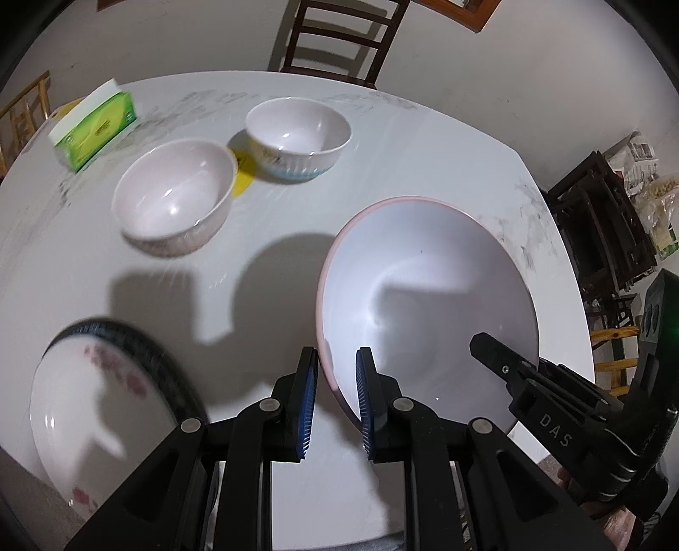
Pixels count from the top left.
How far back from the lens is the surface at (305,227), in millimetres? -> 255mm.
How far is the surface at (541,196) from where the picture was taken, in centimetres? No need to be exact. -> 48cm.
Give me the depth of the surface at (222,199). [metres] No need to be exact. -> 0.17m.
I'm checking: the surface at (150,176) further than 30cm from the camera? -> No.
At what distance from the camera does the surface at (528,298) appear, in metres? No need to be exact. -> 0.15m.
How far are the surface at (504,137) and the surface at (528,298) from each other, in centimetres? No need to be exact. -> 155cm.
